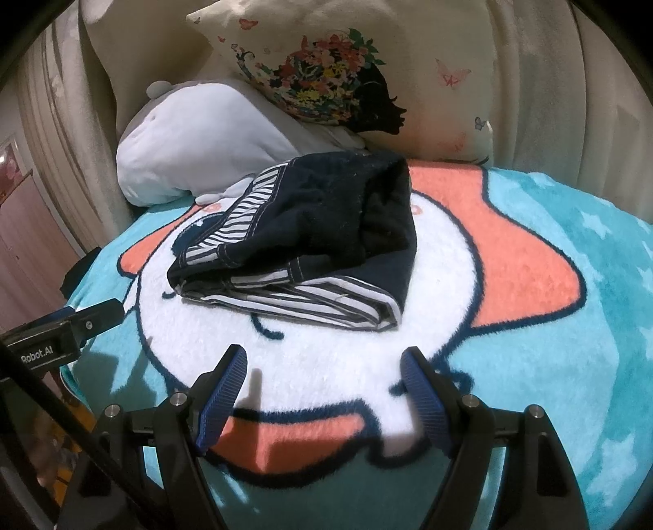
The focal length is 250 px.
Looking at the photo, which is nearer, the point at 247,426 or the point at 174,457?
the point at 174,457

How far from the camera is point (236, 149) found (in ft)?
0.94

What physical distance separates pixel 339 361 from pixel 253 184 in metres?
0.17

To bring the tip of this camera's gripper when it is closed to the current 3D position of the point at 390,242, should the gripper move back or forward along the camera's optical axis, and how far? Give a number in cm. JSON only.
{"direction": "forward", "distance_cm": 2.1}

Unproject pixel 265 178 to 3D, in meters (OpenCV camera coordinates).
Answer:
(-0.051, -0.091, 0.205)

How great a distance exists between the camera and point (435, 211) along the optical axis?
0.678 feet

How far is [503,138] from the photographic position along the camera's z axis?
0.794 feet

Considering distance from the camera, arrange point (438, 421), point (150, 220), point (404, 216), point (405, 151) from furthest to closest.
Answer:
point (150, 220) > point (405, 151) > point (404, 216) > point (438, 421)

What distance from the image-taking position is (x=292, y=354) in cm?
13.9

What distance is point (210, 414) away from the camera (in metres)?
0.07

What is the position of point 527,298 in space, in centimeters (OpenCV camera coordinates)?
(14.1, 1.2, 13.1)

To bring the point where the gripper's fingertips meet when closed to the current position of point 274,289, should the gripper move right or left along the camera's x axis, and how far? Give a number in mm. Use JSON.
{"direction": "left", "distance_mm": 32}

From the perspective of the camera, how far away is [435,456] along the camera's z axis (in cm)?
8.4

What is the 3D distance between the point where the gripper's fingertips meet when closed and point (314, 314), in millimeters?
24

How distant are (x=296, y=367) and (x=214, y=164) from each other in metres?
0.30

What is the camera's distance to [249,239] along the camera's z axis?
13.5 cm

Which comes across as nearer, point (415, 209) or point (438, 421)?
point (438, 421)

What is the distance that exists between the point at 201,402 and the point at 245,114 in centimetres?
33.1

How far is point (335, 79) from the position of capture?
21.1 cm

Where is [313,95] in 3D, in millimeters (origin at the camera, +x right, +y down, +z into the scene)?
(-11, -223, 240)

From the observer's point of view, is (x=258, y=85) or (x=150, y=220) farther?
(x=150, y=220)

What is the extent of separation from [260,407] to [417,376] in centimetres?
8.2

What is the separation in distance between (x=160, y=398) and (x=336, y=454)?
0.404ft

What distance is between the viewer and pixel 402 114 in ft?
0.77

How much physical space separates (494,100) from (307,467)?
41.8 cm

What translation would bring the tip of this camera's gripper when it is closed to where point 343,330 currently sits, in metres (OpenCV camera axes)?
(0.010, -0.008, 0.013)

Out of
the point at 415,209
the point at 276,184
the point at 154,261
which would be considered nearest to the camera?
the point at 276,184
